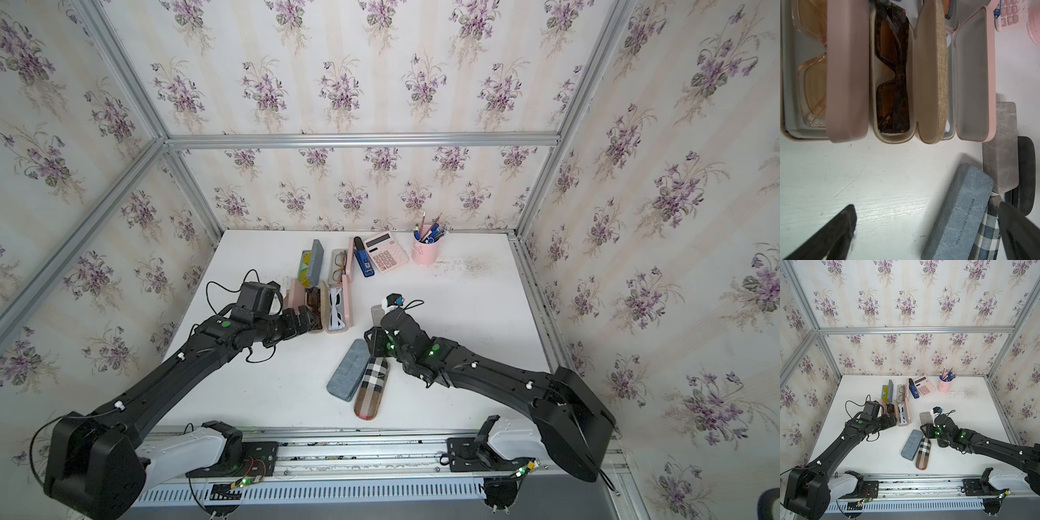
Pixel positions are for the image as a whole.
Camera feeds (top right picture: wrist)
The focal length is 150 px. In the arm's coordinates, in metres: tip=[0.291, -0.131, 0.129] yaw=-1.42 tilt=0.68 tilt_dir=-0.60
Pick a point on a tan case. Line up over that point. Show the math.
Tan case: at (930, 78)
Spot straight below the gripper: (887, 167)
Gap right in the image ~ 0.036 m
Gap up in the image ~ 0.105 m
Image right, in the arm's axes = (cos(yaw), sin(yaw)) = (cos(-1.42), sin(-1.42)) = (0.150, -0.989)
Image up, in the arm's axes = (-sin(yaw), cos(yaw)) = (0.989, 0.150)
Move = gap right * image right + gap up * image up = 0.036 * (0.150, -0.989) + 0.105 * (0.989, 0.150) = (0.109, -0.020) m
Target = tip + move = (0.291, -0.131) + (0.109, -0.020) = (0.400, -0.151) m
Distance to move = sqrt(0.109**2 + (-0.020)**2) = 0.111 m
Lined up before the move (within 0.02 m)? 0.111 >= 0.02, so no
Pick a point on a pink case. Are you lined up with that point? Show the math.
Pink case: at (847, 72)
Spot straight below the gripper: (887, 167)
Gap right in the image ~ -0.048 m
Gap up in the image ~ 0.092 m
Image right, in the arm's axes = (cos(yaw), sin(yaw)) = (cos(-1.42), sin(-1.42)) = (0.150, -0.989)
Image up, in the arm's axes = (-sin(yaw), cos(yaw)) = (0.989, 0.150)
Move = gap right * image right + gap up * image up = -0.048 * (0.150, -0.989) + 0.092 * (0.989, 0.150) = (0.084, 0.061) m
Target = tip + move = (0.291, -0.131) + (0.084, 0.061) = (0.375, -0.070) m
Distance to move = sqrt(0.084**2 + 0.061**2) = 0.104 m
Lined up (within 0.02 m)? 0.104 >= 0.02, so no
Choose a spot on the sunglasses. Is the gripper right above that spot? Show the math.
Sunglasses: at (892, 67)
Spot straight below the gripper: (887, 167)
Gap right in the image ~ 0.002 m
Gap up in the image ~ 0.125 m
Image right, in the arm's axes = (cos(yaw), sin(yaw)) = (cos(-1.42), sin(-1.42)) = (0.150, -0.989)
Image up, in the arm's axes = (-sin(yaw), cos(yaw)) = (0.989, 0.150)
Move = gap right * image right + gap up * image up = 0.002 * (0.150, -0.989) + 0.125 * (0.989, 0.150) = (0.124, 0.017) m
Target = tip + move = (0.291, -0.131) + (0.124, 0.017) = (0.415, -0.114) m
Distance to move = sqrt(0.124**2 + 0.017**2) = 0.125 m
Lined up (within 0.02 m)? 0.125 >= 0.02, so no
